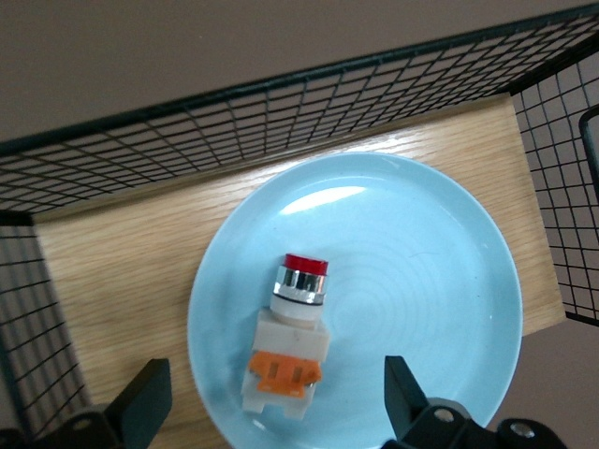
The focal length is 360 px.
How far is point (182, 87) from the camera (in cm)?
35.8
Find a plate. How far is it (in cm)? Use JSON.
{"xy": [422, 281], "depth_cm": 22.4}
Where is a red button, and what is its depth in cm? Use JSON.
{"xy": [290, 336], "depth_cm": 18.8}
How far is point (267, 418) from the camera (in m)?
0.203
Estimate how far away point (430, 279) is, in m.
0.224
